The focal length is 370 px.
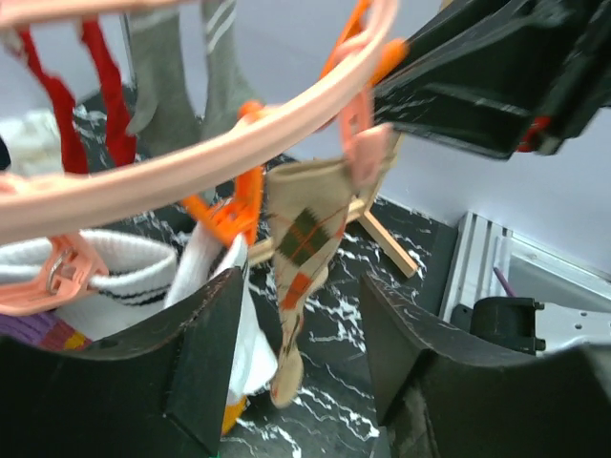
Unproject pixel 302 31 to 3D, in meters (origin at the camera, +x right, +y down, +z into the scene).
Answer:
(-0.007, -0.323, 0.592)

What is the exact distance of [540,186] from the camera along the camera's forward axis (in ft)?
2.006

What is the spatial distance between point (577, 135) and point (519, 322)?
0.915 ft

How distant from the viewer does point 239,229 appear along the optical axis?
6.32 inches

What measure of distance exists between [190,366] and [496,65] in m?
0.168

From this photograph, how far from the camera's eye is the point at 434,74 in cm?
16.3

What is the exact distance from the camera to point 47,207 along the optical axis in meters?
0.089

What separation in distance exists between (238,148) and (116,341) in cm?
6.2

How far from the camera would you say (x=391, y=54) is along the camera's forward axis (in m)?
0.179

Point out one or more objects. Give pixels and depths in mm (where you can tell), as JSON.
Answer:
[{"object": "clip", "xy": [365, 153], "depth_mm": 172}, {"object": "brown argyle sock", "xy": [304, 234]}]

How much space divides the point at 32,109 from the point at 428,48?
0.685 m

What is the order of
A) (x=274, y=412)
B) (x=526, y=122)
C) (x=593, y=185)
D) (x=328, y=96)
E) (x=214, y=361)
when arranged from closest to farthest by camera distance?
(x=214, y=361)
(x=328, y=96)
(x=526, y=122)
(x=274, y=412)
(x=593, y=185)

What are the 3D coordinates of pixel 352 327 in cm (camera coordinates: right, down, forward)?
(6.4, 13.2, 51.5)

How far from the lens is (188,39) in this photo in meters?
0.694

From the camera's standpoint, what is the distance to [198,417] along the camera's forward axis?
90mm

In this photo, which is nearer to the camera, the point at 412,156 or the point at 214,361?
the point at 214,361

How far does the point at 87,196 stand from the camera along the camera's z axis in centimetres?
9.2

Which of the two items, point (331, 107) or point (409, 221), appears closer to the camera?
point (331, 107)
